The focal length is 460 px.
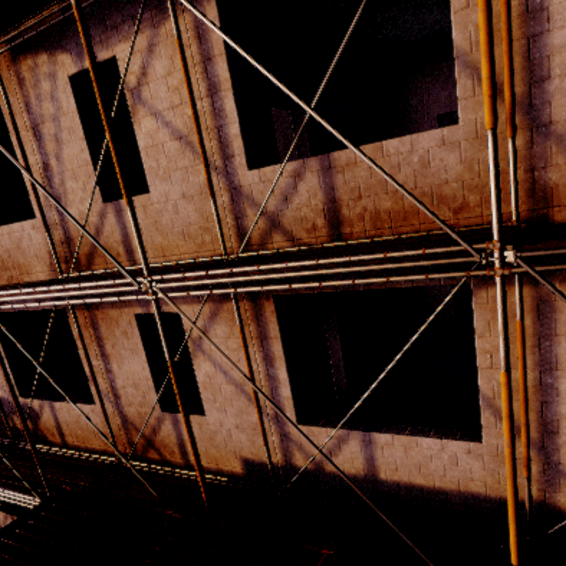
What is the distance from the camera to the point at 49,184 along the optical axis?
9.07 meters

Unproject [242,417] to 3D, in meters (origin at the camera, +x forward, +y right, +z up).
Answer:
(7.95, -0.71, -2.38)

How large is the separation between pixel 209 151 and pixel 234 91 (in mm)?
906

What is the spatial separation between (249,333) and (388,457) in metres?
2.90

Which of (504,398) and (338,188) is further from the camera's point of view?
(338,188)

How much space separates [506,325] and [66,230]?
8.14 m

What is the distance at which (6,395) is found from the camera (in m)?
12.0

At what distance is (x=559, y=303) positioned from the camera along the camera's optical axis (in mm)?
4970

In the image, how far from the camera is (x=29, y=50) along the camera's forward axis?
27.8ft

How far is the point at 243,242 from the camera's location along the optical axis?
708 centimetres

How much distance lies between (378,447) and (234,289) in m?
3.46

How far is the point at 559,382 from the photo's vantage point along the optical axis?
16.8 feet

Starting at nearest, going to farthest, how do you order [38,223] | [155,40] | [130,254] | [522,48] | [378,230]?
[522,48] → [378,230] → [155,40] → [130,254] → [38,223]

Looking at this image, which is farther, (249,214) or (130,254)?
(130,254)

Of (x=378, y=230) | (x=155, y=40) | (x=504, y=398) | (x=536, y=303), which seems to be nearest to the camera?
(x=504, y=398)

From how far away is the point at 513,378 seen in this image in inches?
212

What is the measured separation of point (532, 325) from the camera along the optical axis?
203 inches

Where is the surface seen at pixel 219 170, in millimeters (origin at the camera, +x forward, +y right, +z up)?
(7016, -904, 1607)

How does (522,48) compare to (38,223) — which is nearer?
(522,48)

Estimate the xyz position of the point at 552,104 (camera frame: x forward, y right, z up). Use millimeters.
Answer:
(4673, 2746, 1801)

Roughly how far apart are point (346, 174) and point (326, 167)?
11.7 inches

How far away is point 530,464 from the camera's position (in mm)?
5272

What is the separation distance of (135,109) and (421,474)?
7.00m
